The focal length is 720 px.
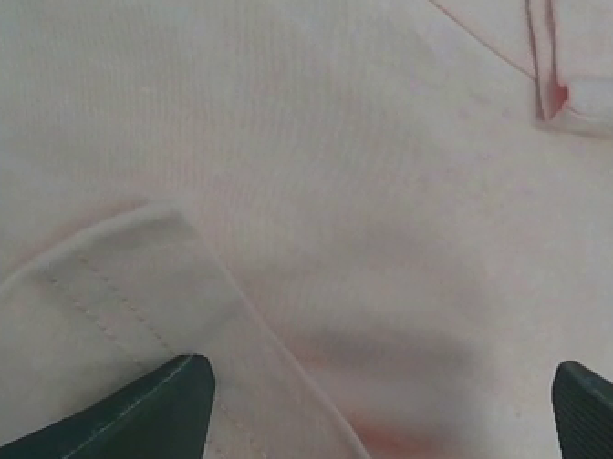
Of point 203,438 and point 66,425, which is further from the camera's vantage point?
point 203,438

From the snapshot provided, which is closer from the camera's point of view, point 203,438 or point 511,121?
point 203,438

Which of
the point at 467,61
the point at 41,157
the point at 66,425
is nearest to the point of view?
the point at 66,425

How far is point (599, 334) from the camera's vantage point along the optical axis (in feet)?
0.588

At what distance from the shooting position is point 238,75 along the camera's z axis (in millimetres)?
157

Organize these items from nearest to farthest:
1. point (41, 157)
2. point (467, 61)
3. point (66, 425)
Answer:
point (66, 425) < point (41, 157) < point (467, 61)

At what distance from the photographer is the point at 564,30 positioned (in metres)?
0.174

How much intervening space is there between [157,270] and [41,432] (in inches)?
2.06

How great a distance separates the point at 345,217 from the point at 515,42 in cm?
6.1

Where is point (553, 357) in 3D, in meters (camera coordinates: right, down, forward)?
(0.063, 0.033, 0.175)

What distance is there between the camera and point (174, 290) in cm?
15.1

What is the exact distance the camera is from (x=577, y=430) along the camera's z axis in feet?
0.404

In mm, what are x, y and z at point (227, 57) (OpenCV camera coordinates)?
(-16, -36, 156)

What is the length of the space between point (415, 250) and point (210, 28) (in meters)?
0.065

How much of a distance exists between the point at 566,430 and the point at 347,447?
0.165ft

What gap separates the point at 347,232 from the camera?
6.34 inches

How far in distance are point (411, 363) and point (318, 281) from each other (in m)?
0.030

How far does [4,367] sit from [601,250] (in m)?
0.141

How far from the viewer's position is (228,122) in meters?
0.156

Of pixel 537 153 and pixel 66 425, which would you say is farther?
pixel 537 153

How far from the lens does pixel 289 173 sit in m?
0.159

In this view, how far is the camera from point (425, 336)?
6.51 inches

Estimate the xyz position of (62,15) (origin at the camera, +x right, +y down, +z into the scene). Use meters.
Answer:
(-0.047, -0.042, 0.149)
